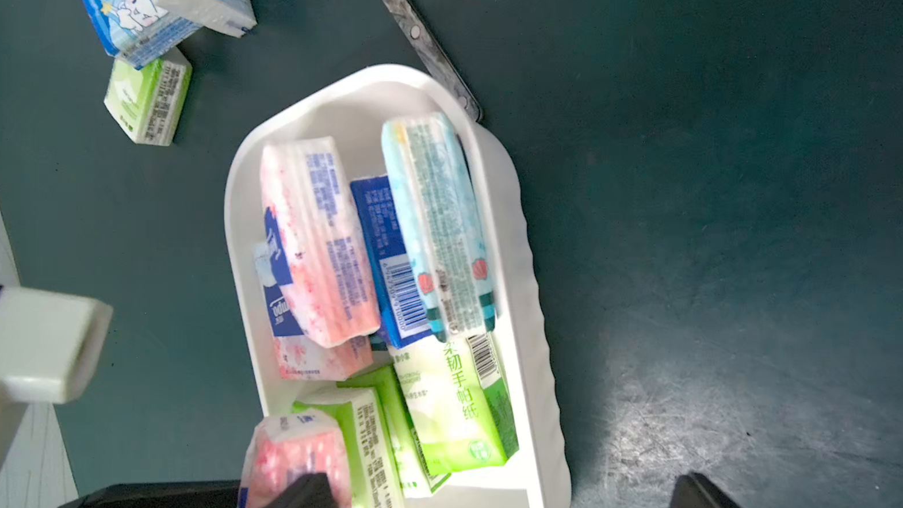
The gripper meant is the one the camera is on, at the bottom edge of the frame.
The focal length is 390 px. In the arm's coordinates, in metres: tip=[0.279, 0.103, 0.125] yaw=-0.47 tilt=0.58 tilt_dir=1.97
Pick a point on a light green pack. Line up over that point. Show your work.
Light green pack: at (421, 484)
Where the gripper would land: (603, 365)
Offset right in the image ≈ -0.094 m
Offset up in the image ≈ -0.070 m
Image right, in the arm's axes = (cos(yaw), sin(yaw)) = (cos(-0.47), sin(-0.47)) = (0.892, -0.453)
Image up, in the arm's axes = (-sin(yaw), cos(yaw)) = (0.453, 0.892)
Move = offset right · image right + offset up · image up = -0.094 · (0.892, -0.453) + (-0.070) · (0.453, 0.892) = (-0.116, -0.020) m
New position = tip + move = (0.279, 0.103) + (-0.116, -0.020) = (0.163, 0.083) m
Distance to move = √((-0.116)² + (-0.020)²) = 0.118 m
Lined up to begin with (within 0.02 m)? 0.118 ≥ 0.02, so no
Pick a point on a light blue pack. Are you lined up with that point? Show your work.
Light blue pack: at (141, 31)
Where the gripper would land: (603, 365)
Offset right in the image ≈ -0.310 m
Offset up in the image ≈ 0.193 m
Image right, in the arm's axes = (cos(yaw), sin(yaw)) = (cos(-0.47), sin(-0.47)) = (0.892, -0.453)
Image up, in the arm's axes = (-sin(yaw), cos(yaw)) = (0.453, 0.892)
Move = offset right · image right + offset up · image up = -0.310 · (0.892, -0.453) + 0.193 · (0.453, 0.892) = (-0.189, 0.313) m
New position = tip + move = (0.279, 0.103) + (-0.189, 0.313) = (0.090, 0.416) m
Distance to move = √((-0.189)² + 0.313²) = 0.366 m
Lined up (within 0.02 m)? 0.366 ≥ 0.02, so no
